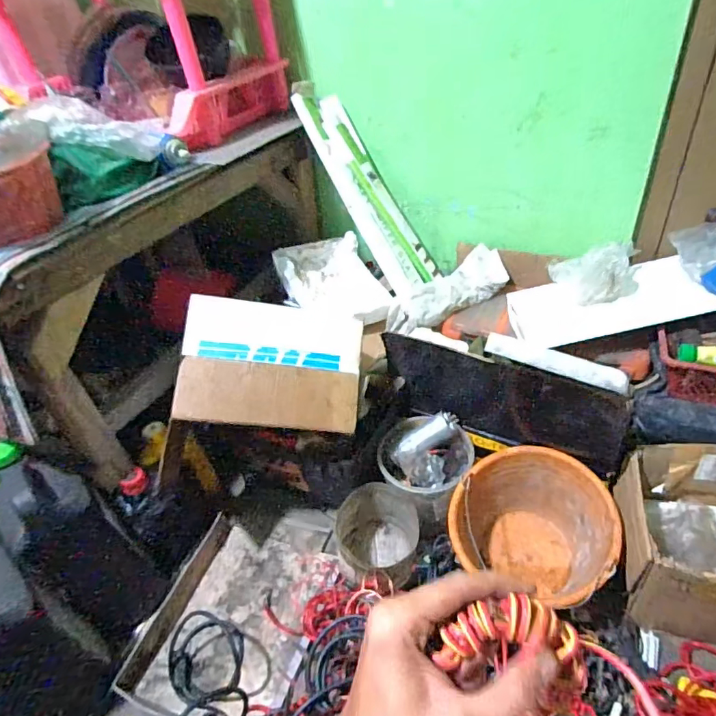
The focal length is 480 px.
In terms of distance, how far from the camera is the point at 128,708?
77.2 cm

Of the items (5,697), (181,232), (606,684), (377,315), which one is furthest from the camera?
(377,315)

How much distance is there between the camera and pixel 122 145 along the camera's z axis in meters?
0.75

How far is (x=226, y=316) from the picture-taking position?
80.3 cm

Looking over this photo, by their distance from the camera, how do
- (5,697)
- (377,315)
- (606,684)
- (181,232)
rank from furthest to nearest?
(377,315)
(181,232)
(5,697)
(606,684)

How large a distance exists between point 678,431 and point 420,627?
29.14 inches

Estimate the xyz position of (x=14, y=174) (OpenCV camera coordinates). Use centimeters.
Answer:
(-40.3, -21.8, 61.8)

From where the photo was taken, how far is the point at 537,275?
38.87 inches

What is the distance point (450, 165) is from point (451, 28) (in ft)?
0.78

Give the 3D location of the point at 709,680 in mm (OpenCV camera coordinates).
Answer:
(497, 454, 631)

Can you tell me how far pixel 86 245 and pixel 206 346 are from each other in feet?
0.69

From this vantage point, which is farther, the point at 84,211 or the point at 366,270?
the point at 366,270

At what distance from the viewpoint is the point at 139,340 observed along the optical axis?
0.88 m

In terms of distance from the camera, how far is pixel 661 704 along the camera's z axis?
589mm

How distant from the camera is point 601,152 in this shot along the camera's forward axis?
2.737 feet

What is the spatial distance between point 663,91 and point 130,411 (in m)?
1.05

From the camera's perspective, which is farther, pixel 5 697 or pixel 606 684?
pixel 5 697

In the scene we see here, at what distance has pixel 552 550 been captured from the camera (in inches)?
32.44

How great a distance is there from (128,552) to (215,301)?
449mm

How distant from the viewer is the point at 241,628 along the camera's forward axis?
825 mm

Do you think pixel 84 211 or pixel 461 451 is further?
pixel 461 451

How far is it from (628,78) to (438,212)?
42.6cm

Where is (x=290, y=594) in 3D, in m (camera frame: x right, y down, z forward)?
(-0.112, 0.412, 0.853)
